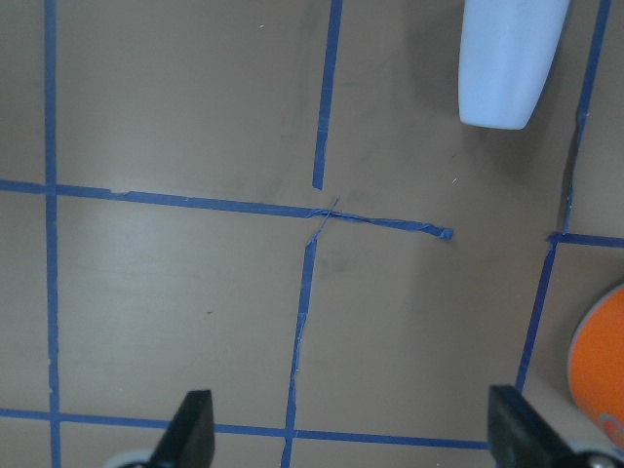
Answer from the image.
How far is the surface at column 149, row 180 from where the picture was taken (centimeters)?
Approx. 41.7 cm.
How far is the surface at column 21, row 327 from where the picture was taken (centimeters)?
Approx. 44.6 cm.
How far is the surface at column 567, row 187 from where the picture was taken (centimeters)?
Approx. 43.3 cm.
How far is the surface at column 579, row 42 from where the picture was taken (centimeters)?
Approx. 40.3 cm.
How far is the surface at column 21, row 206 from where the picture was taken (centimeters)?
Approx. 41.8 cm.
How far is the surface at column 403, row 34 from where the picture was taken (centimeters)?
Approx. 39.6 cm.
